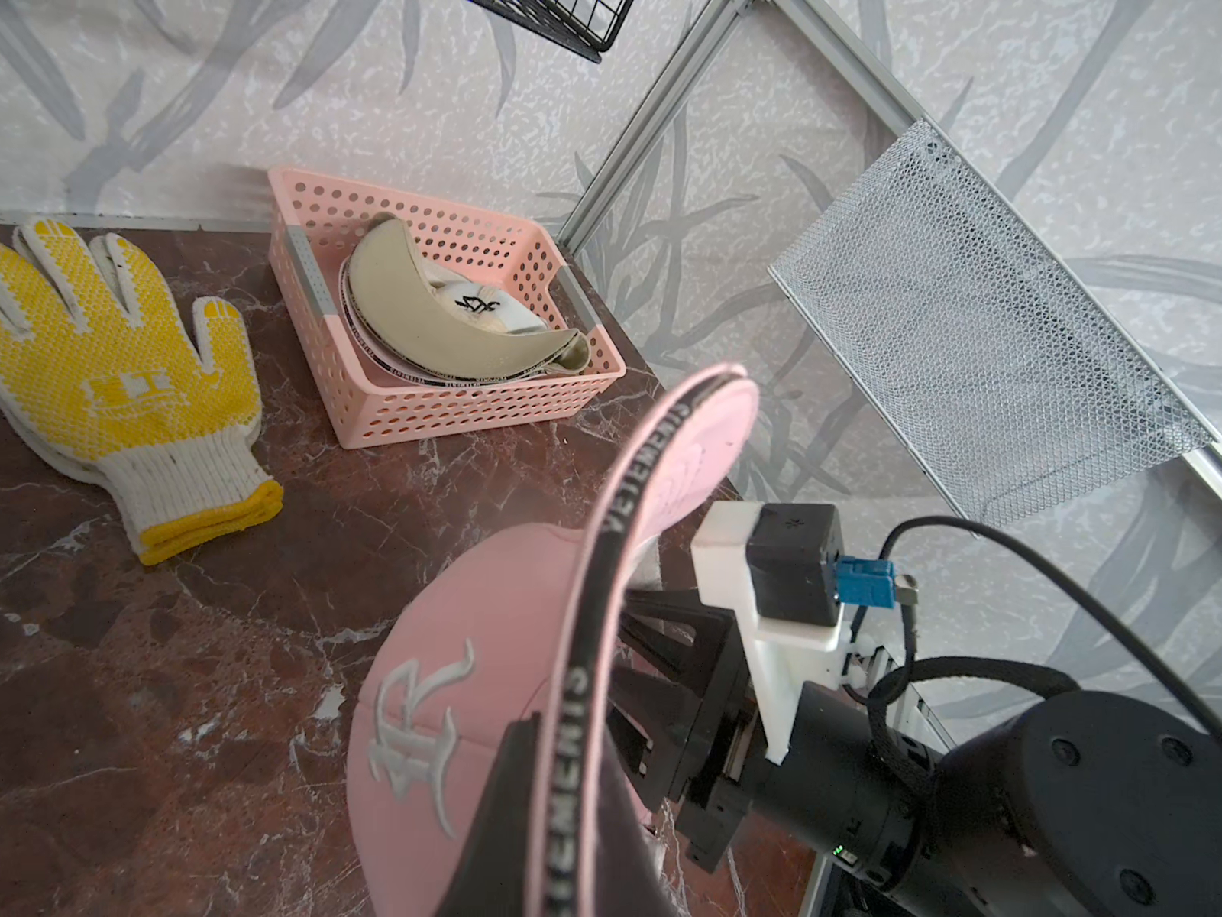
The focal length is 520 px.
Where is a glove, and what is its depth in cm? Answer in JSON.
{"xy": [127, 373], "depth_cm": 32.8}
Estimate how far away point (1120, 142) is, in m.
0.475
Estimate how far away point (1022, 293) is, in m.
0.518
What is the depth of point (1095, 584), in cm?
56.0
